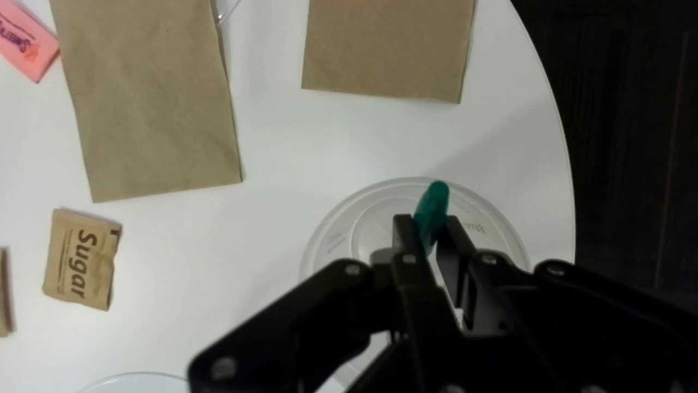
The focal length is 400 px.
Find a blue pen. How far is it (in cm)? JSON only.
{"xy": [432, 206], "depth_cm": 16.4}
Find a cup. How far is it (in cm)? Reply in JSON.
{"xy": [328, 240], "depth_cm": 26.4}
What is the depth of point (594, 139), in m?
0.970
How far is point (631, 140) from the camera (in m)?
0.964
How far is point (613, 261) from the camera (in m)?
0.987
